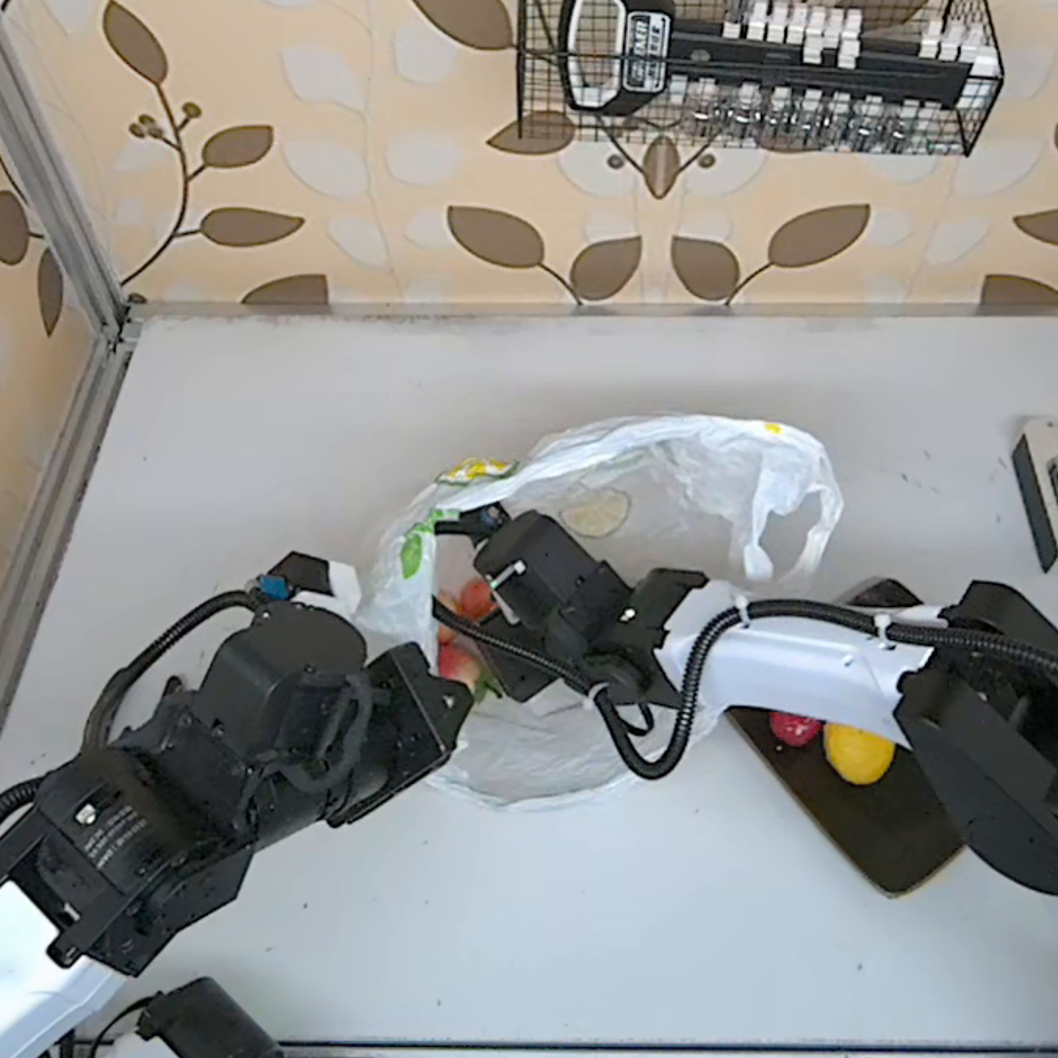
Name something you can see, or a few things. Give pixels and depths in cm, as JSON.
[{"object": "grey blue stapler", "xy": [1057, 492], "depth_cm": 104.3}]
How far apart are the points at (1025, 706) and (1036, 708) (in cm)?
0.5
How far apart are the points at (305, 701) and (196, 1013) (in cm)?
28.4
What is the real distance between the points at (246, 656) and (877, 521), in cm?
69.5
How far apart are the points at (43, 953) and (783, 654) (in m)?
0.37
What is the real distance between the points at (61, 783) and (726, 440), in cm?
44.1
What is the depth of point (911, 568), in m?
1.04
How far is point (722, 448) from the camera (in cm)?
76.6
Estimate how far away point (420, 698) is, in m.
0.62
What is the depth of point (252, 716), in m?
0.51
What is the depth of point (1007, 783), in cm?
52.2
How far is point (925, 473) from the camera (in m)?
1.10
